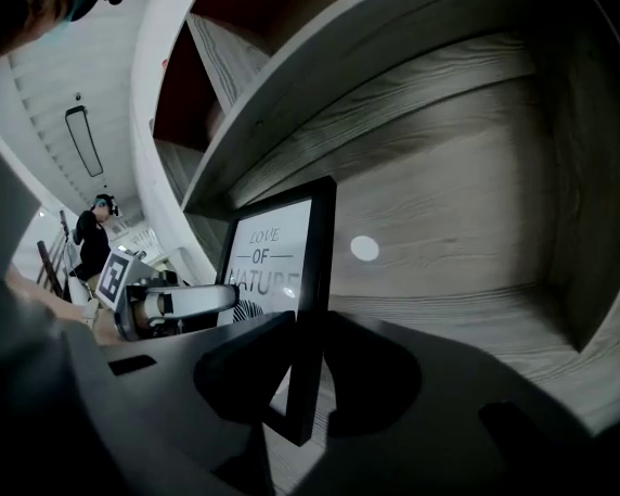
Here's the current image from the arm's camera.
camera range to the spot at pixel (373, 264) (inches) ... 11
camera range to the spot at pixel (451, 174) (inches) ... 6
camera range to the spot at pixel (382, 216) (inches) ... 9
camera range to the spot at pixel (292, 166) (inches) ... 10
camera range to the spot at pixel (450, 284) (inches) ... 8
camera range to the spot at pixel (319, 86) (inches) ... 5
